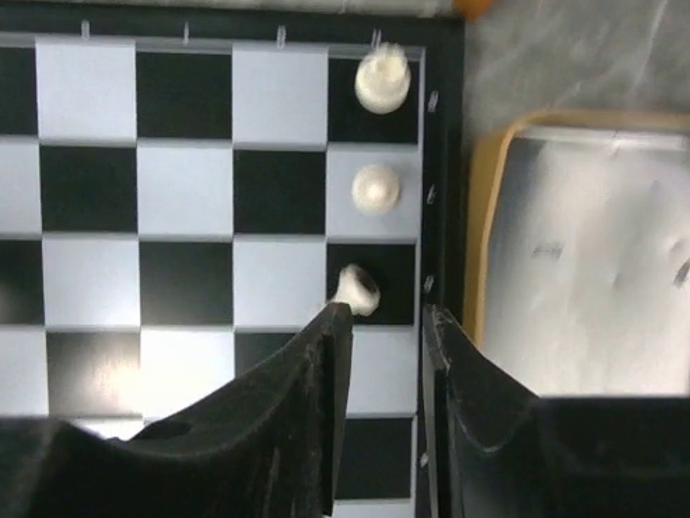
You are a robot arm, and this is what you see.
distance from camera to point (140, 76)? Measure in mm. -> ~207 millimetres
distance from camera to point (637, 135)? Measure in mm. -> ~218 millimetres
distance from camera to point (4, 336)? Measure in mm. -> ~218 millimetres
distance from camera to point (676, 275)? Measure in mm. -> ~224 millimetres
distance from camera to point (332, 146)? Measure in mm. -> ~208 millimetres
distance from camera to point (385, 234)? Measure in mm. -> ~211 millimetres
